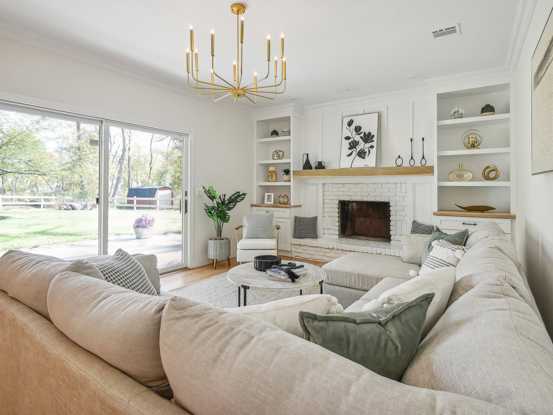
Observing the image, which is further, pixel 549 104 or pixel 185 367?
pixel 549 104

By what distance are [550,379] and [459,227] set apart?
390cm

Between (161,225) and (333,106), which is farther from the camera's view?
(333,106)

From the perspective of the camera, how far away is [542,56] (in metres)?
1.79

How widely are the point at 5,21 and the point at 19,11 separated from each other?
0.31 meters

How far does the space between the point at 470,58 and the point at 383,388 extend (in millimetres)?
3987

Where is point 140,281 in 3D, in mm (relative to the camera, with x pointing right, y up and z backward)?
(-730, -397, -1696)

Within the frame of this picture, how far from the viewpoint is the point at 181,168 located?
4610 mm

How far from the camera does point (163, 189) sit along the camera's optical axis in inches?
174

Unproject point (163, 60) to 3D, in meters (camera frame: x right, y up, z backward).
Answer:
(-1.26, 1.64, -3.52)

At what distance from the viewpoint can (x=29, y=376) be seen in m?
1.09

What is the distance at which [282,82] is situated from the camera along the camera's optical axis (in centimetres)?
435

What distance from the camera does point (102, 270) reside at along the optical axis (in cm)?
154

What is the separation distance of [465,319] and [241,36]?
2619mm

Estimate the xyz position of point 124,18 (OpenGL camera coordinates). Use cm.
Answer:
(-128, 159, -266)

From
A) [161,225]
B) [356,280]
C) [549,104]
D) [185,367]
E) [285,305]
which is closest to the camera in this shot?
[185,367]

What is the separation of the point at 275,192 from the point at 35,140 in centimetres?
370

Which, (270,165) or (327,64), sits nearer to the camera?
(327,64)

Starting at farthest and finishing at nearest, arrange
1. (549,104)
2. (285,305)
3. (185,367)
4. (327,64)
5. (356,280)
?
(327,64)
(356,280)
(549,104)
(285,305)
(185,367)

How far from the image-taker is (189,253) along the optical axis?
15.3ft

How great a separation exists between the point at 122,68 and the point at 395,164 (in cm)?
388

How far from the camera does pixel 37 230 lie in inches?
128

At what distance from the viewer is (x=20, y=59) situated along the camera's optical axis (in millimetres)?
2960
